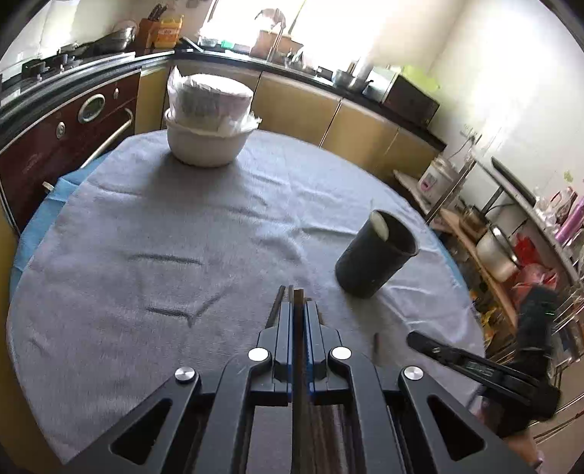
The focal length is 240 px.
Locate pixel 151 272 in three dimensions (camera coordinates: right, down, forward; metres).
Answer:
(-0.159, 0.038, 0.230)

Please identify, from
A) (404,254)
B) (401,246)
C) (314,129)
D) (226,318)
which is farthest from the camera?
(314,129)

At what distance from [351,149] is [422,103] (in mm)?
677

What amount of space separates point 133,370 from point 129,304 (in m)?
0.070

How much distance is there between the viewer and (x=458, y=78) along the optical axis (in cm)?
109.4

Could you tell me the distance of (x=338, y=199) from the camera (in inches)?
19.38

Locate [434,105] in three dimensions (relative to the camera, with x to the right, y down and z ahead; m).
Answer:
(0.984, -0.933, 1.226)

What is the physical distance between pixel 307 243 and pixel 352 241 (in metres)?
0.077

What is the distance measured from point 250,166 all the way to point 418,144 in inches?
50.75

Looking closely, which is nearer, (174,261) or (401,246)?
(174,261)

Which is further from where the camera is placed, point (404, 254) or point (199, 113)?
point (199, 113)

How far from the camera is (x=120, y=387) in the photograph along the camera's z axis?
13.4 centimetres

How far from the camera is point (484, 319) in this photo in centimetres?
64.7

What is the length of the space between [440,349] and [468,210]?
894 mm

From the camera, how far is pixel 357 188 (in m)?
0.575

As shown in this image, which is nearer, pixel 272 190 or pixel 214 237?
pixel 214 237

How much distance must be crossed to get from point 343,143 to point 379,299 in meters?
1.088

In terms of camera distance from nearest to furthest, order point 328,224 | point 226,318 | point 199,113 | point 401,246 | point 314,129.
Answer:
point 226,318 < point 401,246 < point 199,113 < point 328,224 < point 314,129

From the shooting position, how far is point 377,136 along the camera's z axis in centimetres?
120.6

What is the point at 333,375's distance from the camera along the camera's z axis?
0.210 ft

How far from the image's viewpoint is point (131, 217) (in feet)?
0.875

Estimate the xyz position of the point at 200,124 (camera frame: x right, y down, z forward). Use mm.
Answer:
(-149, -185, 330)

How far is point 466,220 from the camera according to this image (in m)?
0.786
